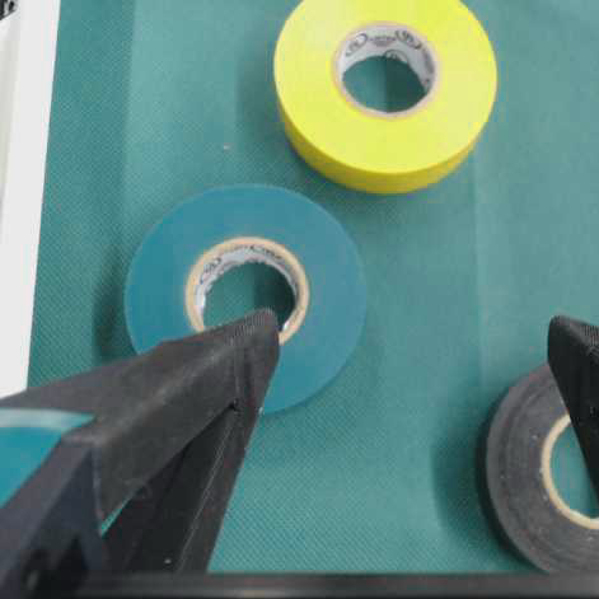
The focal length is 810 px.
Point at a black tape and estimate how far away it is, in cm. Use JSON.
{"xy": [552, 541], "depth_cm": 23.8}
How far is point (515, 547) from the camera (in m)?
0.239
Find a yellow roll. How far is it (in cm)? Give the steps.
Location: (374, 151)
Endpoints: (277, 96), (494, 96)
Span in pixels = 494 - 277 = 217 px
Physical span: about 7.2 cm
Depth = focal length * physical span / span in pixels = 810 * 7.2 / 217 = 26.9 cm
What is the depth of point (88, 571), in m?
0.093
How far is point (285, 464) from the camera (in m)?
0.251
